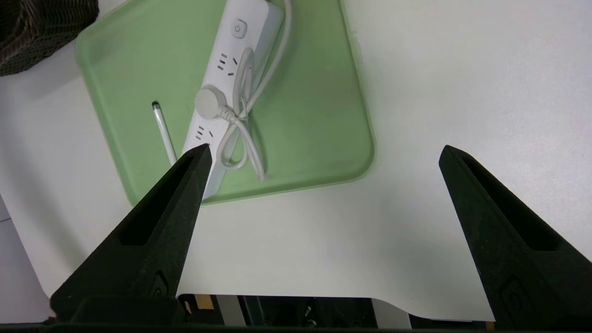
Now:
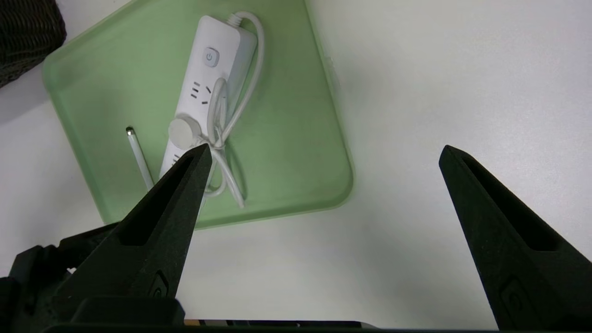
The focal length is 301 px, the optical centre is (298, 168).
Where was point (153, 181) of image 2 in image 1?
[174, 158]
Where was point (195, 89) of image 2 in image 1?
[222, 61]
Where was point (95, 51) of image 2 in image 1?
[126, 27]
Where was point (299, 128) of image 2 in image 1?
[321, 101]
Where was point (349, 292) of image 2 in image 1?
[365, 267]
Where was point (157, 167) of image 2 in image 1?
[180, 142]
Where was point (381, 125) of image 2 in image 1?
[404, 98]
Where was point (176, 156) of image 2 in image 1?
[201, 128]
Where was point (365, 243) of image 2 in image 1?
[383, 218]
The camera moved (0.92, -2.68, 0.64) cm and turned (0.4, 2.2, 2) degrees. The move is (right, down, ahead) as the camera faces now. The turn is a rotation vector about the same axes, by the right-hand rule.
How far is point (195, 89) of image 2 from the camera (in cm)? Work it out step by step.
Same point in image 1: (222, 61)
Lens distortion: small
With the camera's turn undone = (222, 61) rotated by (-0.4, -2.2, -2) degrees = (206, 65)
Shift in y = 65 - 89 = -24 px
Pixels from centre = 65 - 168 = -103 px
Depth = (focal length × move down - pixels from centre × move ahead) / shift = (301 × (-2.68) - (-103) × 0.64) / (-24) = (-806.68 - (-65.92)) / (-24) = -740.76 / (-24) = 30.9 cm
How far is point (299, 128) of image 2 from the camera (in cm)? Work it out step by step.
Same point in image 1: (321, 101)
Lens distortion: small
With the camera's turn undone = (321, 101) rotated by (-0.4, -2.2, -2) degrees = (307, 103)
Shift in y = 103 - 128 = -25 px
Pixels from centre = 103 - 168 = -65 px
Depth = (focal length × move down - pixels from centre × move ahead) / shift = (301 × (-2.68) - (-65) × 0.64) / (-25) = (-806.68 - (-41.6)) / (-25) = -765.08 / (-25) = 30.6 cm
